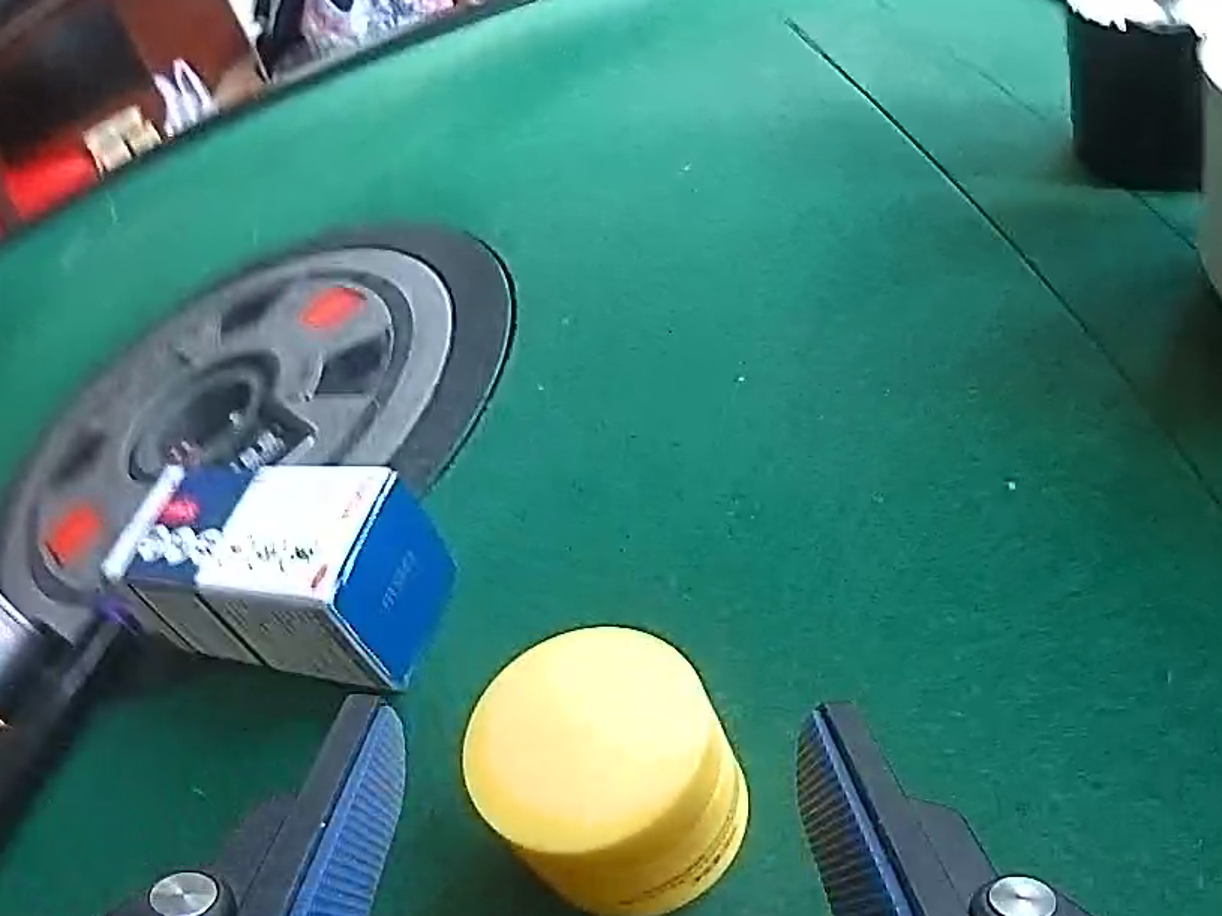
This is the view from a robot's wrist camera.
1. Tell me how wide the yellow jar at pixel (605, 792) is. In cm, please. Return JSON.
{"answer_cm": 3.7}
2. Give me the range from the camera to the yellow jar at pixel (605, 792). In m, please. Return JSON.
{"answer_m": 0.127}
